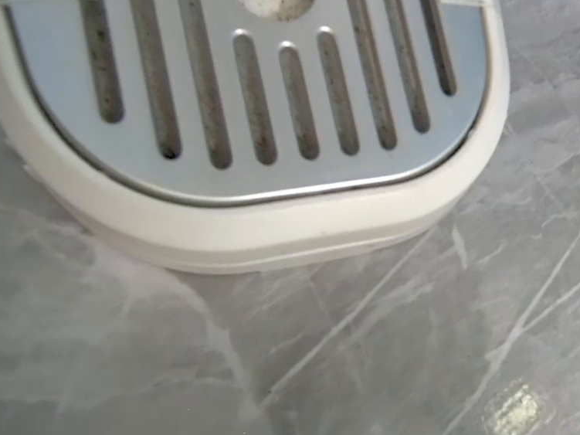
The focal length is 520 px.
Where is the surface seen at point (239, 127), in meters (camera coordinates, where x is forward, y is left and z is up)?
(0.121, 0.009, 0.017)

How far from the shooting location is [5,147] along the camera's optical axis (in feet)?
0.469

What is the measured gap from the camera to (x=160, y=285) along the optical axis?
135 millimetres

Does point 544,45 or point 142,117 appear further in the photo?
point 544,45

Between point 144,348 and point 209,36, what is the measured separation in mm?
66

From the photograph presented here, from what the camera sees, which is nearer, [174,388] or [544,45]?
[174,388]

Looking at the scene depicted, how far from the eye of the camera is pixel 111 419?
0.413ft

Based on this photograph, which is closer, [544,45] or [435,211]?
[435,211]

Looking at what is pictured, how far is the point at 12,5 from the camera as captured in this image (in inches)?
4.94

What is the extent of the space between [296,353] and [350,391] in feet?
0.053

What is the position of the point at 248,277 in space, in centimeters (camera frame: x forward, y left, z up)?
(13.6, 0.9, -1.5)

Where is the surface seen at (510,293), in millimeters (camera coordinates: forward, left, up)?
(137, -62, -20)

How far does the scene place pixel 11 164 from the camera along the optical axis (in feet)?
0.466

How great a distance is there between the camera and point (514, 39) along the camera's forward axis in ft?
0.530

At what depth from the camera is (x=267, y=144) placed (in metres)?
0.124

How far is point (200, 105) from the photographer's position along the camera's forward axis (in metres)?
0.122

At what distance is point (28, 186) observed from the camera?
141 millimetres

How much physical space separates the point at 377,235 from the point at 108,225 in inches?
2.17

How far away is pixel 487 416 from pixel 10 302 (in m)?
0.114

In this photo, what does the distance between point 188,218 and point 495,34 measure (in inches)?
3.35

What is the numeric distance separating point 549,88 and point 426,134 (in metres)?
0.064
